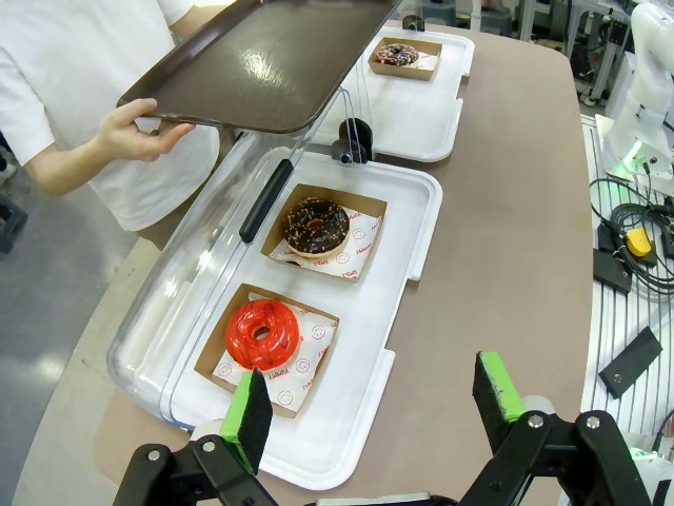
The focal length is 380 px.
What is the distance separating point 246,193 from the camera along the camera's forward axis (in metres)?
0.353

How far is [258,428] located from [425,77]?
2.506ft

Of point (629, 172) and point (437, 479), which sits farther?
point (629, 172)

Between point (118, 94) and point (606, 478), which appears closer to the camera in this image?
point (606, 478)

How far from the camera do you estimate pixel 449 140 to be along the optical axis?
59.0cm

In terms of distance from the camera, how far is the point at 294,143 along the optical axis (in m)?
0.392

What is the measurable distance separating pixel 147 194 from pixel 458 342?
0.594 meters

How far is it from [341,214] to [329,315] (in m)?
0.153

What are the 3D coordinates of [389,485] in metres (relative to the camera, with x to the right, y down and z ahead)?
(0.060, 0.253, 0.373)

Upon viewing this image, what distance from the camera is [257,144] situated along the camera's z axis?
40.3 cm

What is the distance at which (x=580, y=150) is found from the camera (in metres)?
0.592

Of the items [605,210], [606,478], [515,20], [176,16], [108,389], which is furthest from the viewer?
[515,20]

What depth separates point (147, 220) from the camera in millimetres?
698

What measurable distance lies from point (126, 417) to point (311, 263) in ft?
1.108

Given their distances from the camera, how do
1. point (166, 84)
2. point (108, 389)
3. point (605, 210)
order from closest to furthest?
point (166, 84) < point (605, 210) < point (108, 389)

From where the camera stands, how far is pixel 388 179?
57.2 centimetres

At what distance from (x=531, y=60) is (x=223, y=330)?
0.888m

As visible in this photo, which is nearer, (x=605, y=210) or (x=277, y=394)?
(x=277, y=394)

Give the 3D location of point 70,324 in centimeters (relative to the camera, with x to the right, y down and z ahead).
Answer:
(-126.9, 31.4, 150.3)

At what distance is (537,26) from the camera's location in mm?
2175

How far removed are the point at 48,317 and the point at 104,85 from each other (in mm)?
1626

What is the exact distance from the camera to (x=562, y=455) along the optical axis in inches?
3.23

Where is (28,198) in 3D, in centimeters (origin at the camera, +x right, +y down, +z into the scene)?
(-214.9, -41.9, 204.3)
